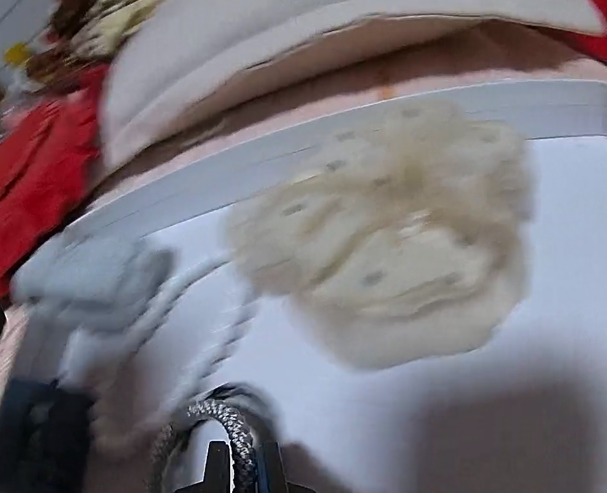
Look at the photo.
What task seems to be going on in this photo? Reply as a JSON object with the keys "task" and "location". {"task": "handling or sorting small soft accessories", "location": "a white tray or box lid"}
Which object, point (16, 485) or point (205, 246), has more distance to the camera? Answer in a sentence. Point (205, 246), it's more distant.
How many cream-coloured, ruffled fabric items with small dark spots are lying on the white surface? Just one
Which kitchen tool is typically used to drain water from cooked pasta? A colander
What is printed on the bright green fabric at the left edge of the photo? The bright fabric at the left edge is red, not green, and no print can be made out on it.
